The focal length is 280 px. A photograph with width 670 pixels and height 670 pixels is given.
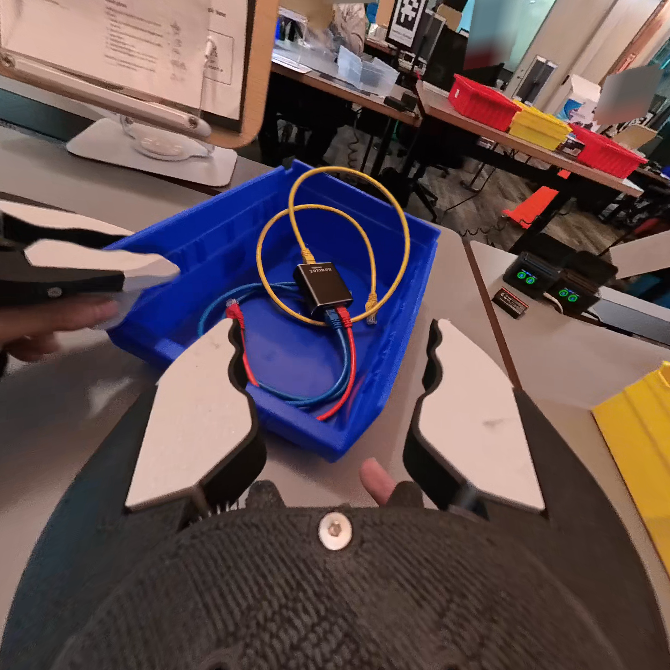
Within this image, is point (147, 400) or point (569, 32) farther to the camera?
point (569, 32)

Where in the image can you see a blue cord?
[300, 400]

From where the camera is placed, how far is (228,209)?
0.927 feet

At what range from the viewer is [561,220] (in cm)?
347.6

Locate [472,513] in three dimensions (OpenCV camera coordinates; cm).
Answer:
(3.0, 4.0, 6.2)

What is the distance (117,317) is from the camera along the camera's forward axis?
0.193 meters

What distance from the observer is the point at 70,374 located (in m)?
0.229

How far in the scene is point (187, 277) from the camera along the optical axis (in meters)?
0.265

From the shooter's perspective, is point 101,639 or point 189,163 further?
point 189,163

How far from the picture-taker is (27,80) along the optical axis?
1.090ft

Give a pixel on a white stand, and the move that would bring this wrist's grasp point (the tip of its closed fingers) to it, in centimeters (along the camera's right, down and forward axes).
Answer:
[152,152], offset (-30.0, -29.1, 31.6)

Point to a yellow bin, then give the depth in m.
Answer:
(638, 435), 0.321 m

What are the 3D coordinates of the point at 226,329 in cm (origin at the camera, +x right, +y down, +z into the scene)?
(-4.4, -0.2, 11.3)

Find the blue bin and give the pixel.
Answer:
[414,307]

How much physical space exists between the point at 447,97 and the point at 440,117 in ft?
1.528

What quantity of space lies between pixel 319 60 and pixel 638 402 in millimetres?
2014

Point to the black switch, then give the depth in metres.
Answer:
[322, 286], 0.319 metres

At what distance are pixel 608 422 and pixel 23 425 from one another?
0.593 metres

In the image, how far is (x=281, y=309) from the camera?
0.332 m

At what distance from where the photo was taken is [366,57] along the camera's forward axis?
158.9 cm

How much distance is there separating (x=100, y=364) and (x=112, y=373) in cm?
1.4

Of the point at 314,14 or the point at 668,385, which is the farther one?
the point at 314,14

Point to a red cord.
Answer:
[350,379]
